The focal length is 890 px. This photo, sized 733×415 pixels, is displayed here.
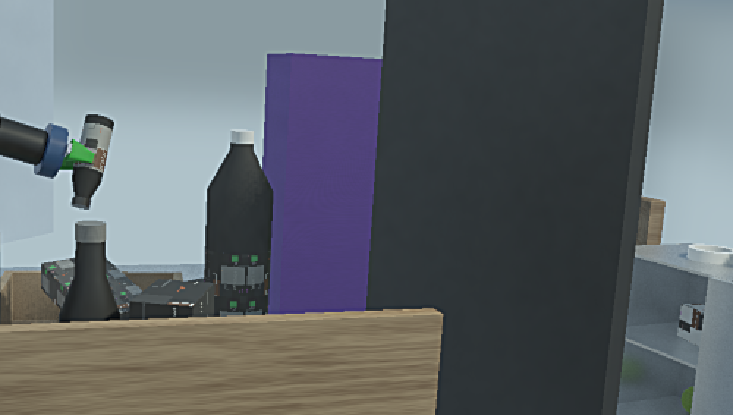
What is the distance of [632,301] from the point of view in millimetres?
2055

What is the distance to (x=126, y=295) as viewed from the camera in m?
1.138

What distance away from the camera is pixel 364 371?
2.556 ft

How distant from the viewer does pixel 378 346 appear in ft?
2.561

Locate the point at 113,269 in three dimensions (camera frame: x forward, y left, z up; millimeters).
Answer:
(1202, 345, -84)

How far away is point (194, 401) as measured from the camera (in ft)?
2.382

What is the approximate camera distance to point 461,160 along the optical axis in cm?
132.4

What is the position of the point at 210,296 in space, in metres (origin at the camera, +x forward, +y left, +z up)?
(0.921, 0.162, -0.093)

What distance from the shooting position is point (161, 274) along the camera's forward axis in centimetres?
135.4

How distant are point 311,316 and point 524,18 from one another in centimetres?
58.1

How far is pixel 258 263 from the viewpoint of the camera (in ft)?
3.793

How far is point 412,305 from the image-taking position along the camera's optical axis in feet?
4.854

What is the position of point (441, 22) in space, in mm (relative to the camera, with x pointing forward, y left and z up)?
(1386, -116, 284)
